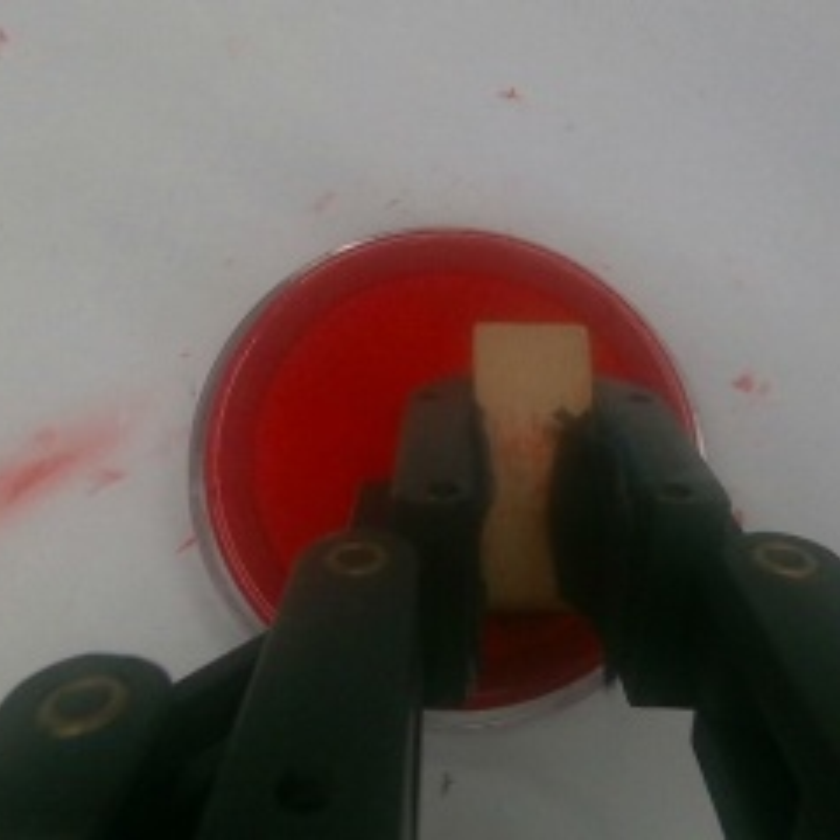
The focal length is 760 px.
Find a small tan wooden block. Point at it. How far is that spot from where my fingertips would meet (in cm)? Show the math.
Where the fingertips would meet: pixel (524, 463), depth ≈ 11.2 cm
Small tan wooden block: pixel (533, 376), depth ≈ 9.3 cm
Ahead = object depth - fingertip depth = 9.3 - 11.2 = -1.9 cm
Right of the fingertips ≈ 0.0 cm
Down from the fingertips ≈ -1.2 cm
Distance = √(ahead² + right² + down²) = √((-1.9)² + 0.0² + (-1.2)²) = 2.2 cm
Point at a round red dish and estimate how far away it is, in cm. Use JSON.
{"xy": [355, 334], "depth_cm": 12.2}
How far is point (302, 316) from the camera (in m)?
0.121
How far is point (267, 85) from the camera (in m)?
0.151
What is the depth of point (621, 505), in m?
0.079
